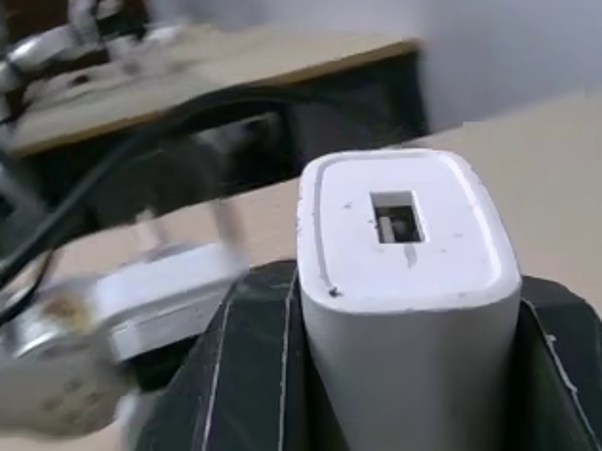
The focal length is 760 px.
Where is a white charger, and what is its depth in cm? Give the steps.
Position in the image: (410, 280)
Edges: (322, 381), (505, 381)
Size in the image = 505 − 322 = 183 px
Physical size ≈ 1.8 cm
Distance from the camera = focal length × physical size ÷ size in the image = 760 × 1.8 ÷ 183 = 7.5 cm
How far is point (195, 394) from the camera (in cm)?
6.6
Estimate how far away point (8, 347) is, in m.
0.287
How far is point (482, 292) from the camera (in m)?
0.071
